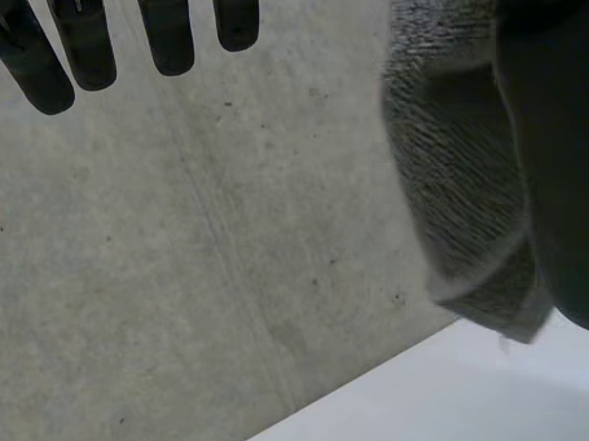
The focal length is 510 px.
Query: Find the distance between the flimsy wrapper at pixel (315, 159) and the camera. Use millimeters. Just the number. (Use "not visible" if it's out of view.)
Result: not visible
